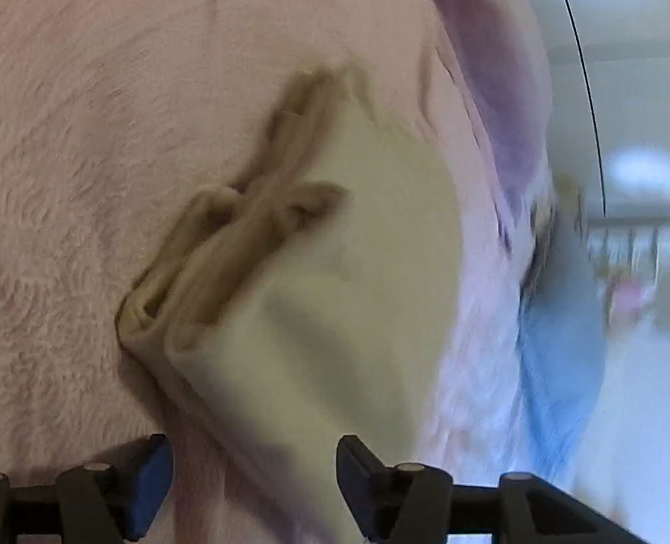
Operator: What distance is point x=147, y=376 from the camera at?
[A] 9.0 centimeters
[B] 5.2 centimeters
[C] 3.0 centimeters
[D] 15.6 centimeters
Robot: D
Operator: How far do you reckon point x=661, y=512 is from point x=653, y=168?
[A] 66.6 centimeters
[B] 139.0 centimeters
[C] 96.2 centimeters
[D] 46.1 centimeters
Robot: B
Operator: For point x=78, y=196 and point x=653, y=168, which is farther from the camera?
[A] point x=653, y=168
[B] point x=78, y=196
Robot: A
